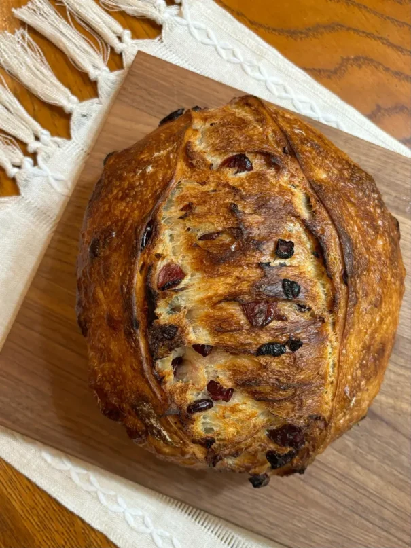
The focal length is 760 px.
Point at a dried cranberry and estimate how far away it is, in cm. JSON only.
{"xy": [288, 436], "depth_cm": 41.2}
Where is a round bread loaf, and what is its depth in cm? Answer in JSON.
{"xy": [238, 289], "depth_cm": 39.6}
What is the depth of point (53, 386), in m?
0.497
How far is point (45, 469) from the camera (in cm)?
50.3
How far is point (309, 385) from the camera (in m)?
0.403
